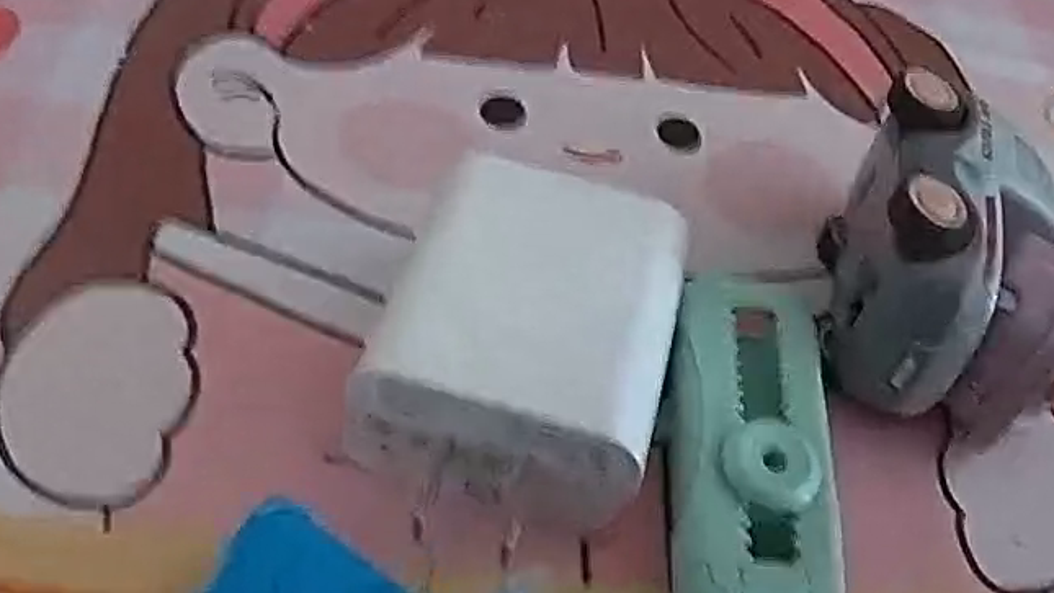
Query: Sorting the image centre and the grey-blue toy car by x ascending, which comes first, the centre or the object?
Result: the centre
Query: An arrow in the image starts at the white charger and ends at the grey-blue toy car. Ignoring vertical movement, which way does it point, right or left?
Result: right
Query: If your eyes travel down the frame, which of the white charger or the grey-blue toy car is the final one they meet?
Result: the white charger
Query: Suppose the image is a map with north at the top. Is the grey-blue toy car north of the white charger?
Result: yes
